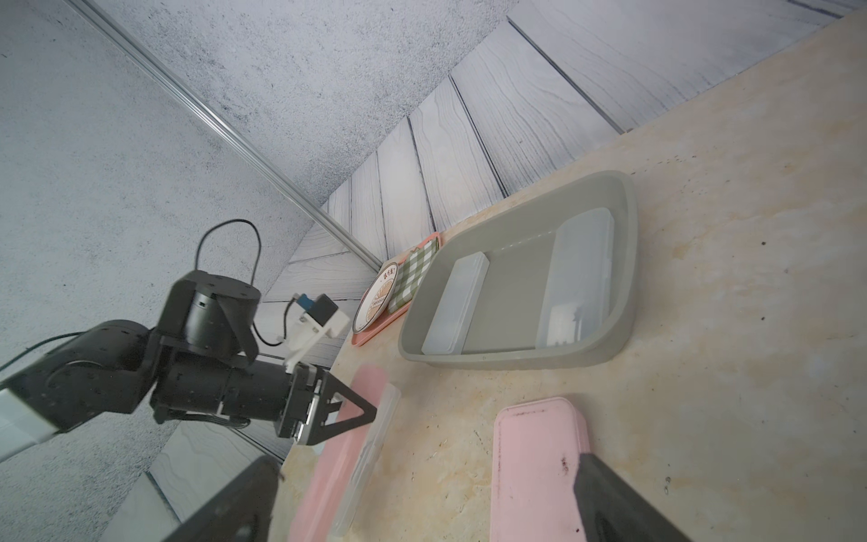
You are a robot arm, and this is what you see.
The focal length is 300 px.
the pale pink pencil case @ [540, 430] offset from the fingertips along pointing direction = 13.8 cm
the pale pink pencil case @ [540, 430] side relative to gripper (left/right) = right
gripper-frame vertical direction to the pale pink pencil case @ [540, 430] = down
